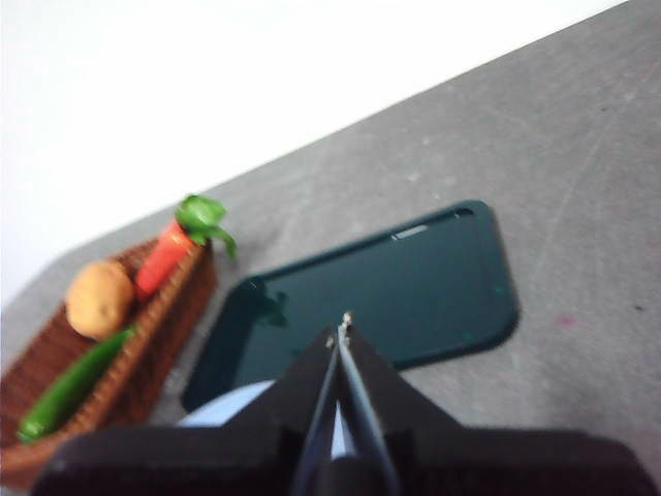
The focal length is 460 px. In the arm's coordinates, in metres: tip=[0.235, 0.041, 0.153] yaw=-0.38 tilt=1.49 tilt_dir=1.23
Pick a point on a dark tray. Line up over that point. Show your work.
Dark tray: at (413, 284)
Going straight down, the gripper lands: below the image
Error right in the image ≈ 0.008 m
Error up in the image ≈ 0.209 m
Image right, in the arm's axes = (cos(yaw), sin(yaw)) = (cos(-0.38), sin(-0.38)) = (0.929, -0.371)
Image up, in the arm's axes = (-sin(yaw), cos(yaw)) = (0.371, 0.929)
Move = error right × image right + error up × image up = 0.008 × (0.929, -0.371) + 0.209 × (0.371, 0.929) = (0.085, 0.191) m
Target = tip + move = (0.235, 0.041) + (0.085, 0.191) = (0.320, 0.232) m
Distance to move = √(0.085² + 0.191²) = 0.209 m
Lined up to begin with (within 0.02 m)? 0.209 ≥ 0.02, so no
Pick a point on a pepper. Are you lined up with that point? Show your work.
Pepper: at (72, 383)
Going straight down, the gripper lands: below the image
Error right in the image ≈ -0.305 m
Error up in the image ≈ 0.223 m
Image right, in the arm's axes = (cos(yaw), sin(yaw)) = (cos(-0.38), sin(-0.38)) = (0.929, -0.371)
Image up, in the arm's axes = (-sin(yaw), cos(yaw)) = (0.371, 0.929)
Move = error right × image right + error up × image up = -0.305 × (0.929, -0.371) + 0.223 × (0.371, 0.929) = (-0.201, 0.320) m
Target = tip + move = (0.235, 0.041) + (-0.201, 0.320) = (0.034, 0.361) m
Distance to move = √((-0.201)² + 0.320²) = 0.378 m
Lined up (within 0.02 m)? 0.378 ≥ 0.02, so no
